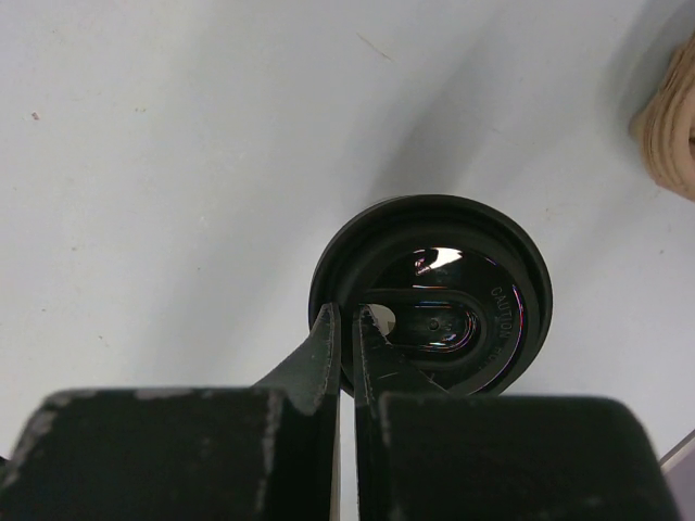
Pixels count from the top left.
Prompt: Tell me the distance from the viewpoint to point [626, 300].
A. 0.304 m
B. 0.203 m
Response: A

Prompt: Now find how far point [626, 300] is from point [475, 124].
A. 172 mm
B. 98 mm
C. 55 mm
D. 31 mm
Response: A

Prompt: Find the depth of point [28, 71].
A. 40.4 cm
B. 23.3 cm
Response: B

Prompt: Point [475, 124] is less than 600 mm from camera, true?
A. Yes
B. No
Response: A

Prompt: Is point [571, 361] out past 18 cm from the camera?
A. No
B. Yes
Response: B

